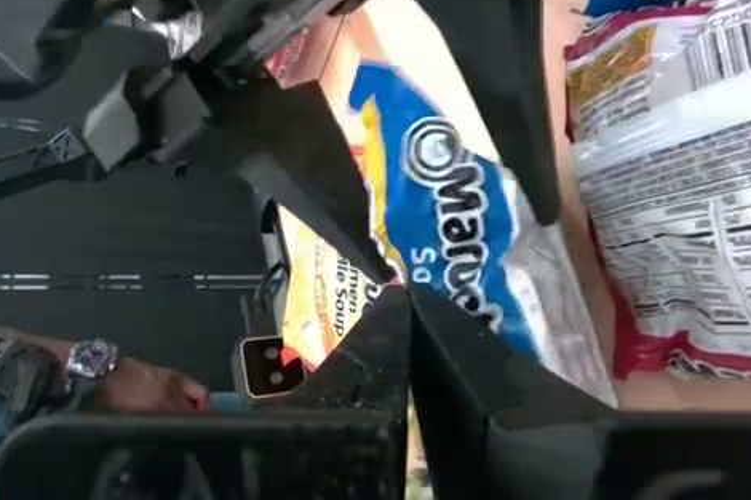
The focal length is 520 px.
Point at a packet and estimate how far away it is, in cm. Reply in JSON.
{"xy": [713, 91], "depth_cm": 11.1}
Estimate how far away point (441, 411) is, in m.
0.078
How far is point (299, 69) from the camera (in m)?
0.397
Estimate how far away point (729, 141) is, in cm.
10.6
